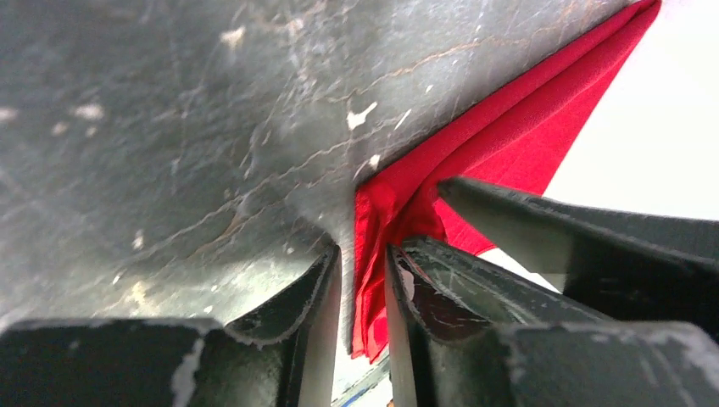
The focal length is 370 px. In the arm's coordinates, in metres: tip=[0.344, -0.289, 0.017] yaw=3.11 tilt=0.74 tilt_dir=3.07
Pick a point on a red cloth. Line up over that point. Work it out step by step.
Red cloth: pixel (503, 146)
Spot straight below the gripper: (355, 245)
Gap right in the picture ≈ 0.074 m
Gap up in the picture ≈ 0.018 m
Picture right, in the arm's axes = (cos(yaw), sin(yaw)) = (cos(3.11), sin(3.11)) = (-1.000, 0.032)
Picture up, in the arm's axes = (-sin(yaw), cos(yaw)) = (-0.032, -1.000)
Move = gap right · picture right + gap up · picture up = 0.074 · (-1.000, 0.032) + 0.018 · (-0.032, -1.000) = (-0.075, -0.016) m
Goal = tip + move = (0.344, -0.289) + (-0.075, -0.016) = (0.269, -0.305) m
Length of the move = √((-0.075)² + (-0.016)²) = 0.077 m
Lined up to begin with (within 0.02 m)? 0.077 ≥ 0.02, so no
